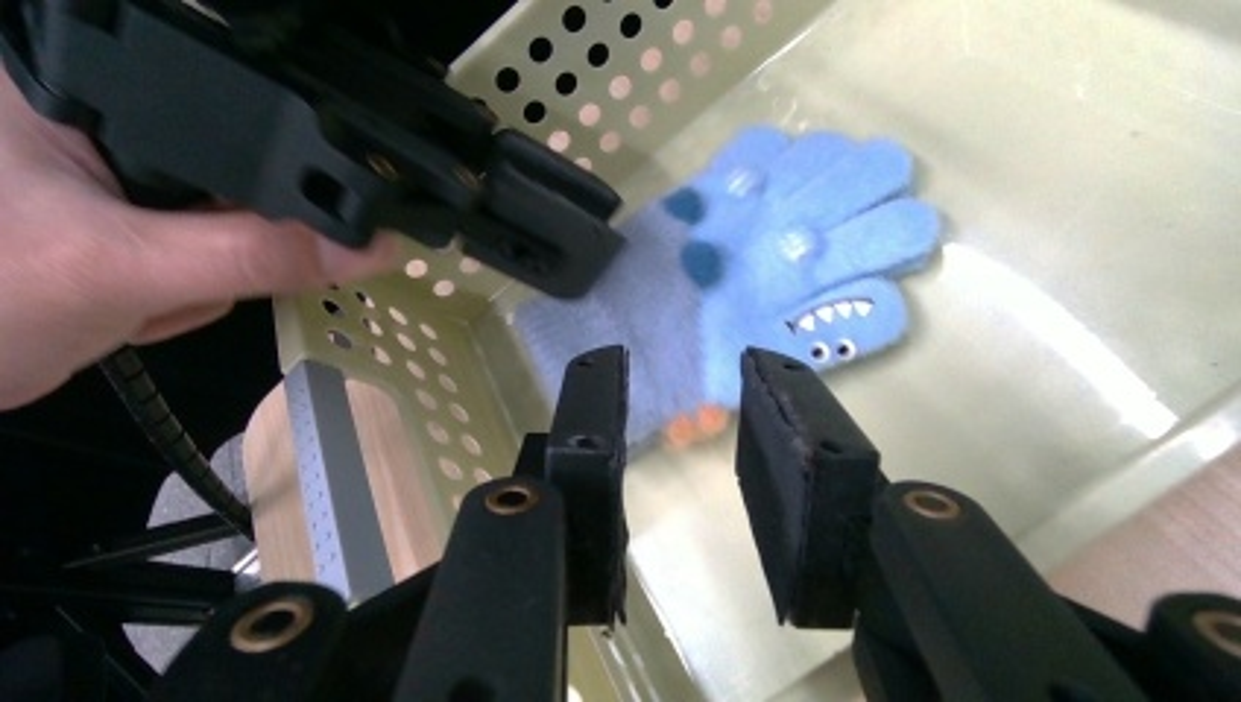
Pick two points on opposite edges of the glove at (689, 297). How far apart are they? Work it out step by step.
Actual size ≈ 13.1 cm
Endpoints: (536, 370), (907, 195)
Apparent size = √((907 - 536)² + (370 - 195)²) = 410 px
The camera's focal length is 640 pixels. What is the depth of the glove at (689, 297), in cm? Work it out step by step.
Depth = focal length · actual size / apparent size = 640 · 13.1 / 410 = 20.4 cm
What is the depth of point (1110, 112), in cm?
18.2
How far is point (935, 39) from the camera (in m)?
0.222
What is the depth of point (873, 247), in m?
0.185
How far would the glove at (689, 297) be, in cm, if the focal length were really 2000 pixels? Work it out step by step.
Depth = focal length · actual size / apparent size = 2000 · 13.1 / 410 = 63.9 cm
